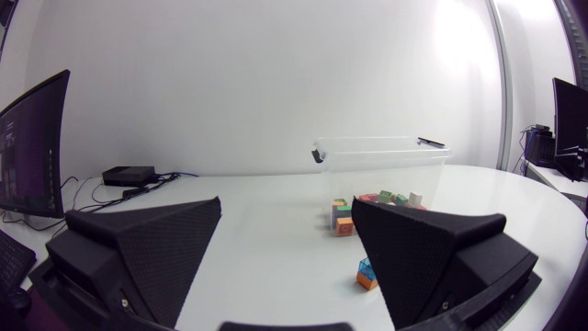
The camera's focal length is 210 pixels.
the spot at pixel <408, 211> compared to the spot at pixel <196, 91>, nearer	the spot at pixel <408, 211>
camera depth of the spot at pixel <352, 318>	7.5 in
the spot at pixel <169, 7> distance from lens	25.9 in
